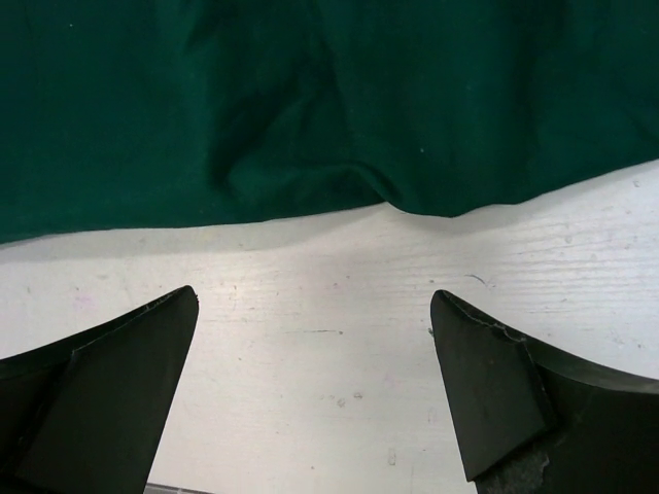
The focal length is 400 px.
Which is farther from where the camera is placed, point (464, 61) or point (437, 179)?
point (437, 179)

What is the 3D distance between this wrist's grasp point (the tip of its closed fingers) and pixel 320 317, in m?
0.14

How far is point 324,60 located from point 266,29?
33 millimetres

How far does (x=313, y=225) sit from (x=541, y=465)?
0.682ft

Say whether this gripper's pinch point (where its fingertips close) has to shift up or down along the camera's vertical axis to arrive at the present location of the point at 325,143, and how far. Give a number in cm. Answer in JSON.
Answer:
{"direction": "up", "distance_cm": 7.6}

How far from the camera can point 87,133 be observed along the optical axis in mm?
258

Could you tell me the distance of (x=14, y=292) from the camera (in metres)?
0.39

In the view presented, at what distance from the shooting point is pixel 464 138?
186 mm

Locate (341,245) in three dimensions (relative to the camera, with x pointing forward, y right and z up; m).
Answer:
(0.263, 0.007, 0.005)

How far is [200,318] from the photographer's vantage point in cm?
31.9

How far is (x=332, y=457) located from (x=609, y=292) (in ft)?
0.72

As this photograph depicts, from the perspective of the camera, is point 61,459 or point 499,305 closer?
point 61,459

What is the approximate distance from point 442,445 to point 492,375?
0.21 meters

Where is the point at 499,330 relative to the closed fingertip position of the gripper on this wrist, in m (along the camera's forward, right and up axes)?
(-0.050, 0.049, -0.003)

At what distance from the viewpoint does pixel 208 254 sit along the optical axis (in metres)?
0.30

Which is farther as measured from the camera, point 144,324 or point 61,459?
point 144,324

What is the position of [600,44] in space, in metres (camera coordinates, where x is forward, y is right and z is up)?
(0.182, 0.124, 0.095)

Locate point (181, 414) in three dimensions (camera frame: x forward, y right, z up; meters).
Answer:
(0.353, -0.130, -0.142)

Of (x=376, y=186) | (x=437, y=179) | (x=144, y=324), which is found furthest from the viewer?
(x=376, y=186)

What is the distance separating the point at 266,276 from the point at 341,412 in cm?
11.4

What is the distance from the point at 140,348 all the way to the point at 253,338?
8.05 inches

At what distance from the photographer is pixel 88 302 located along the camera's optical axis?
0.36m

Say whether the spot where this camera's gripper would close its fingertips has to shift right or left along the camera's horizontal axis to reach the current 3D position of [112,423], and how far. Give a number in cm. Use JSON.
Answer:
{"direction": "left", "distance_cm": 4.4}

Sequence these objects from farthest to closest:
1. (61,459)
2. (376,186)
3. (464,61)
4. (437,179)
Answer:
(376,186)
(437,179)
(464,61)
(61,459)

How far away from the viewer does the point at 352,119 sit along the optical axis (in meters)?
0.22

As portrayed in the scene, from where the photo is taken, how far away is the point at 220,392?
0.33m

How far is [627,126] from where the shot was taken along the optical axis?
7.23 inches
